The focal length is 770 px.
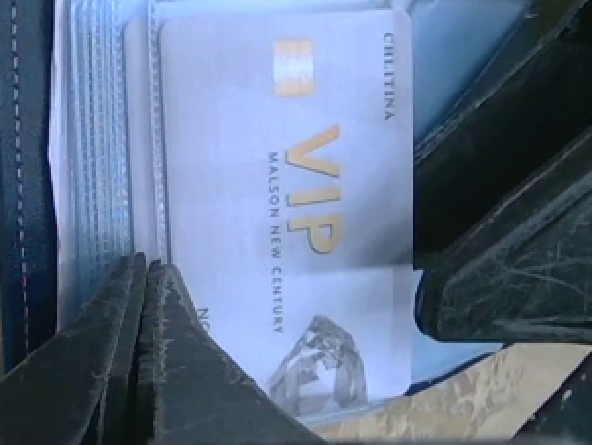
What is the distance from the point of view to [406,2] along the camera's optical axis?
168mm

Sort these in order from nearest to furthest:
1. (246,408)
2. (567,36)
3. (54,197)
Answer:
(246,408) → (54,197) → (567,36)

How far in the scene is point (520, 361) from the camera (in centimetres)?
31.0

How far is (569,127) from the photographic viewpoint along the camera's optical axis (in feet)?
0.602

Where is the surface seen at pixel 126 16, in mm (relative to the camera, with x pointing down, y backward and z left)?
(-38, -137, 31)

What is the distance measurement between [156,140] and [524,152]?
0.282 ft

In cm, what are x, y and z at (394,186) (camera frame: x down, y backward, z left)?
(-0.8, -16.7, -2.0)

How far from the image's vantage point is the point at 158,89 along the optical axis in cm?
14.2

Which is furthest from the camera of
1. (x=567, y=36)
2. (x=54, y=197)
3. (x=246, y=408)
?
(x=567, y=36)

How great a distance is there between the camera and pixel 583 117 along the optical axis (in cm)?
18.4

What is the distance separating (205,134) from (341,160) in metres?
0.030

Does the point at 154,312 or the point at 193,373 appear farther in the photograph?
the point at 154,312

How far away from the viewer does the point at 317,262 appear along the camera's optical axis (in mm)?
163

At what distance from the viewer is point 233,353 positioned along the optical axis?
0.523ft

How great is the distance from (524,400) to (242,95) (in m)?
0.213

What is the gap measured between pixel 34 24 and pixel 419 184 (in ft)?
0.290

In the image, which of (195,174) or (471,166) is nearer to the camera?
(195,174)

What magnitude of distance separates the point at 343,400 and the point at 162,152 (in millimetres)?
69

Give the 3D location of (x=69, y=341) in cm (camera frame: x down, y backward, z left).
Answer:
(1.6, -10.0, 3.0)

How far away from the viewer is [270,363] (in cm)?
16.4

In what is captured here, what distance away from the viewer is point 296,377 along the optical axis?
0.549 ft

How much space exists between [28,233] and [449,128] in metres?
0.093
